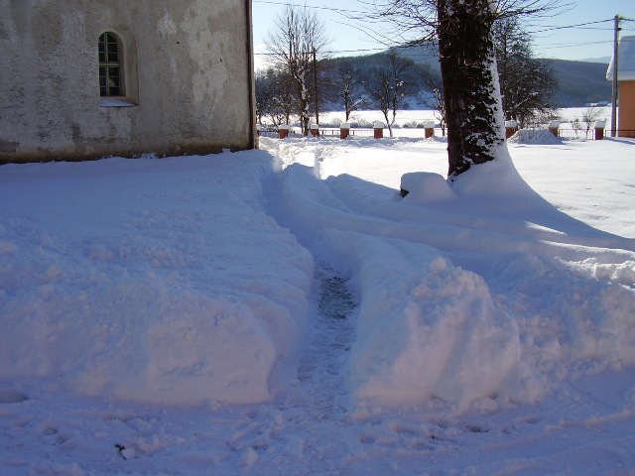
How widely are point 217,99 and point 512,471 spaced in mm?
13063

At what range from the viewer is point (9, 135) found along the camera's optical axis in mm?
12000

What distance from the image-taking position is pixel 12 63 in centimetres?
1182

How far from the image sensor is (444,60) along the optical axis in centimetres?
944

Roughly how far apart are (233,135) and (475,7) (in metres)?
8.10

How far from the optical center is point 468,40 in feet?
29.8

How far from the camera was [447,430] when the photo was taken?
3877 mm

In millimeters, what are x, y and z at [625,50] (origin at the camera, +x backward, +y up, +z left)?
(-36250, 10665, -17475)

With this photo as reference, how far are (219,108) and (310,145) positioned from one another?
812 centimetres

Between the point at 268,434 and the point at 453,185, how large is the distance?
6381mm

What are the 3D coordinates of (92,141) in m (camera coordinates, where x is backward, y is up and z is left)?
(-13.15, 1.99, 4.62)

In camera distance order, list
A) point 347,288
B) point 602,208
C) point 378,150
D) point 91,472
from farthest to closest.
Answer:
1. point 378,150
2. point 602,208
3. point 347,288
4. point 91,472

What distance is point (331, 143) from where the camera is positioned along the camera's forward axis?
24.8m

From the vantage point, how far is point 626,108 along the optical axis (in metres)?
35.5

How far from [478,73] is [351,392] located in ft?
20.7

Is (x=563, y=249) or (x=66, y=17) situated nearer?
(x=563, y=249)

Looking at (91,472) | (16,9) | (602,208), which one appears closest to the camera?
(91,472)

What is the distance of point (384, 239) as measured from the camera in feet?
24.2

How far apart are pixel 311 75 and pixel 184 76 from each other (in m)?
36.1

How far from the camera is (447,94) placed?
31.1ft

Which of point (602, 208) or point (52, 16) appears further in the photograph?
point (52, 16)

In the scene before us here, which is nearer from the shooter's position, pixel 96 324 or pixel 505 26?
pixel 96 324

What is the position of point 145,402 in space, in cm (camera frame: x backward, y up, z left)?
(-407, -105, 110)
